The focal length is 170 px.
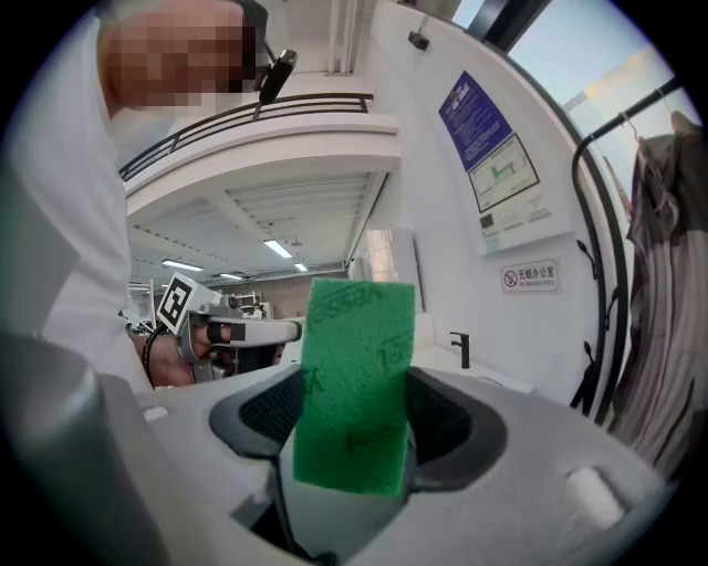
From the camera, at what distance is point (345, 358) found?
0.301ft

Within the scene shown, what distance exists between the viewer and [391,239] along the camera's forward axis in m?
1.274

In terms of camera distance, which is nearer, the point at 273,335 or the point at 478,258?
the point at 273,335

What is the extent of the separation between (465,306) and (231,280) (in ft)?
22.628

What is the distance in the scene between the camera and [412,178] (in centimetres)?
121.7

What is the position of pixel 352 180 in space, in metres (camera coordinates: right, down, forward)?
(-0.035, -1.341, 2.001)

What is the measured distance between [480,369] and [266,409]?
0.974 metres

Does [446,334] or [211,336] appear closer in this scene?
[211,336]

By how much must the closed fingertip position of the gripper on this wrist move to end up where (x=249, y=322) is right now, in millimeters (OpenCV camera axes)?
(-108, -9, 55)

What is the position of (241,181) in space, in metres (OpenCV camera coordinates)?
(-1.107, -0.983, 1.300)

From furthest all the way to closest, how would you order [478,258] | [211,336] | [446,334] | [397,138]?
[397,138], [446,334], [478,258], [211,336]

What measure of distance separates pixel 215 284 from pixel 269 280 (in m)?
2.213

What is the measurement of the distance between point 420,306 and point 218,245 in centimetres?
402.2

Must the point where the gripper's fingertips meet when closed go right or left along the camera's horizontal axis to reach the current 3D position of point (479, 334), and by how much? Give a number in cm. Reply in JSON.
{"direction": "right", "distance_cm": 65.8}

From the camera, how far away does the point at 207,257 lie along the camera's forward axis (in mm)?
3388

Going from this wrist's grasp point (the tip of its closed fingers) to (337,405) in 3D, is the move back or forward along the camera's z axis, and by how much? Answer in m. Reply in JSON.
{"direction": "back", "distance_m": 0.022}

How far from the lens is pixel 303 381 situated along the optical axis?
0.087 meters

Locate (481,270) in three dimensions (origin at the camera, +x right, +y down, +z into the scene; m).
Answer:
(0.628, -0.059, 0.709)

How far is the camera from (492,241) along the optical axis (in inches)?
22.71

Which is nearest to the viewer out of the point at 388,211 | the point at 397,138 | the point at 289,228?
the point at 397,138

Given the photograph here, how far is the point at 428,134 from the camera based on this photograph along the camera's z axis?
0.852m

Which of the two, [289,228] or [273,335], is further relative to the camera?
[289,228]

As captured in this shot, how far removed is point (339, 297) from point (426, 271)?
1.248 meters

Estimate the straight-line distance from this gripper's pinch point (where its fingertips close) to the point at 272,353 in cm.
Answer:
14.2

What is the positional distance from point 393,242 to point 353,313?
1257 millimetres

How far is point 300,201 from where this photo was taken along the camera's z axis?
2.316m

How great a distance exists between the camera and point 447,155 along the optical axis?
0.763 meters
